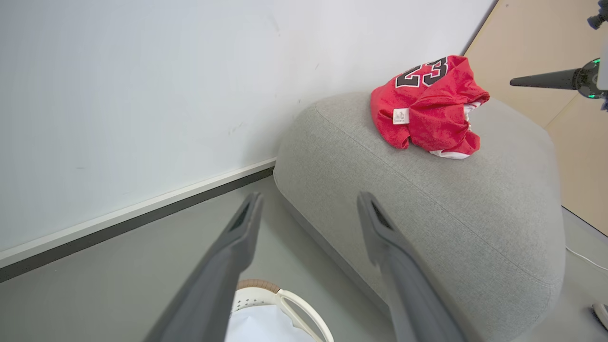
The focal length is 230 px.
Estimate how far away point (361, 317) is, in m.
0.513
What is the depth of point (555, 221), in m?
0.372
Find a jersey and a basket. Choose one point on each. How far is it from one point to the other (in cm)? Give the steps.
Jersey: pixel (428, 109), depth ≈ 39.1 cm
Basket: pixel (282, 296), depth ≈ 35.9 cm
Difference across the image ≈ 38.7 cm
Depth difference = 39.1 - 35.9 = 3.2 cm
Straight-line distance = √(difference across the image² + depth difference²) = √(38.7² + 3.2²) = 38.8 cm
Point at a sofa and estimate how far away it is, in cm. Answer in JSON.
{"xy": [428, 204], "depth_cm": 36.4}
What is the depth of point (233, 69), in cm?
44.2
